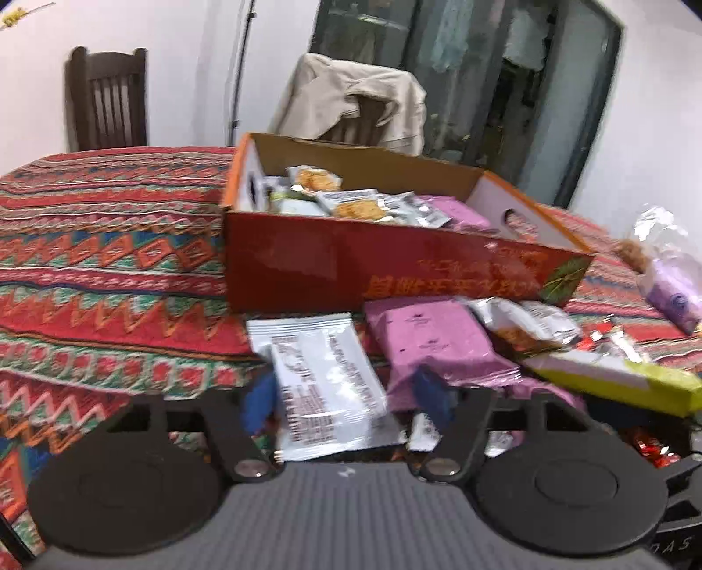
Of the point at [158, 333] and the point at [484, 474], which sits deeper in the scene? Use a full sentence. Depth comparison of the point at [158, 333] and the point at [484, 474]: the farther is the point at [158, 333].
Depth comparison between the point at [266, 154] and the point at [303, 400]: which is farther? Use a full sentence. Between the point at [266, 154] and the point at [303, 400], the greater distance from the camera belongs to the point at [266, 154].
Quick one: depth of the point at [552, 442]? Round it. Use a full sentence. Seen from the camera, the point at [552, 442] lies at a depth of 0.06 metres.
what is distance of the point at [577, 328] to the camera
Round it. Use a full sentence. The distance from the camera to the point at [577, 328] is 0.23 metres.
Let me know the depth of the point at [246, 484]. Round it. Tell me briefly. The depth at the point at [246, 484] is 0.05 metres.
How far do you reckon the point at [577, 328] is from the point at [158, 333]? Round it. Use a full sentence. The vector from the point at [577, 328] to the point at [158, 333] has a length of 0.32 metres.
